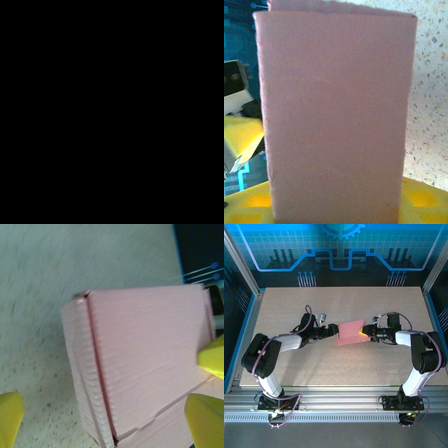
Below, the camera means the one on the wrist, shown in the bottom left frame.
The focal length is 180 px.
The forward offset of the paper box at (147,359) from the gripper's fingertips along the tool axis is 0.050 meters.
